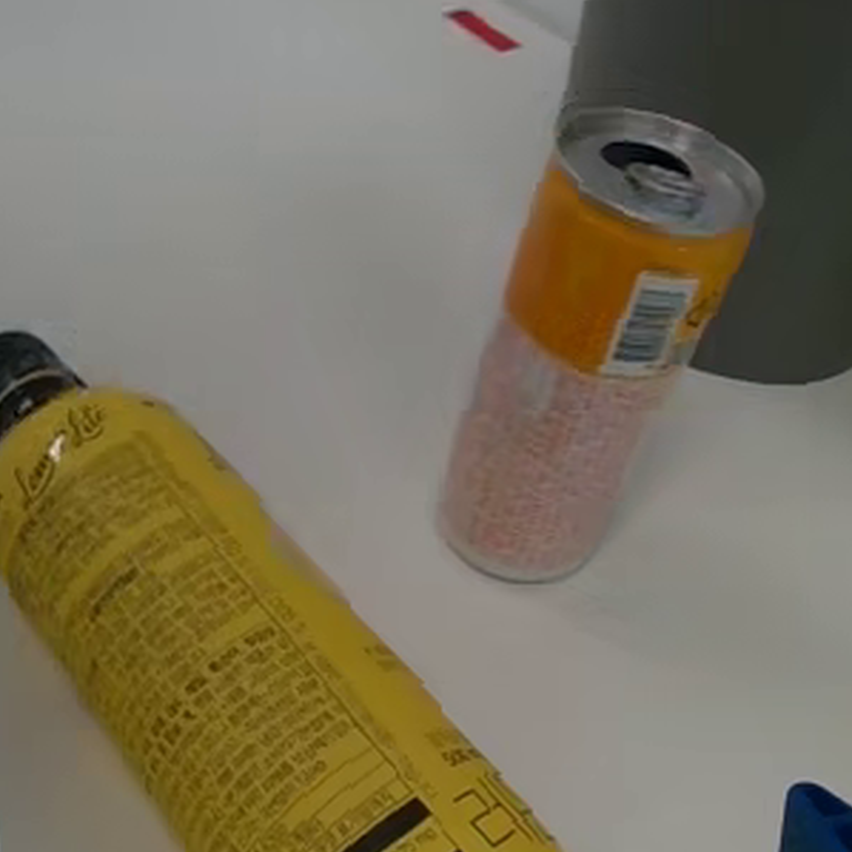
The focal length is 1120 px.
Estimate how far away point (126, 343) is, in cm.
38.9
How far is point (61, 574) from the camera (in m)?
0.258
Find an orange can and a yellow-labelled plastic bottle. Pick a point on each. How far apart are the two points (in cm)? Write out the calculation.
Orange can: pixel (622, 257), depth ~ 25.9 cm
Yellow-labelled plastic bottle: pixel (331, 807), depth ~ 22.0 cm
Gap across the image ~ 13.4 cm
Depth gap = 25.9 - 22.0 = 3.9 cm
Straight-line distance = sqrt(gap across the image**2 + depth gap**2) = sqrt(13.4**2 + 3.9**2) = 14.0 cm
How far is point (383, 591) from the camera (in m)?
0.338
